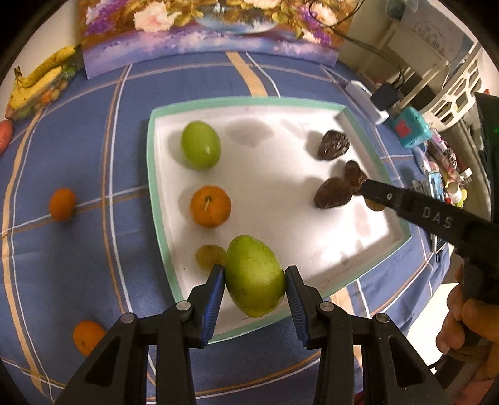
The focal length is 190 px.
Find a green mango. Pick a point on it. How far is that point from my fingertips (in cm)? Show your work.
Where the fingertips would meet: at (252, 268), depth ≈ 13.1 cm
Green mango: at (253, 276), depth ≈ 10.3 cm
Ahead = object depth − fingertip depth = 10.3 − 13.1 = -2.8 cm
Right of the fingertips ≈ 0.1 cm
Down from the fingertips ≈ -0.3 cm
Total distance = √(ahead² + right² + down²) = √((-2.8)² + 0.1² + (-0.3)²) = 2.8 cm
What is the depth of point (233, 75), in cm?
24.3
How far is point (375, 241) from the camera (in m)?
0.216
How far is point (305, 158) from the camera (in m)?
0.224
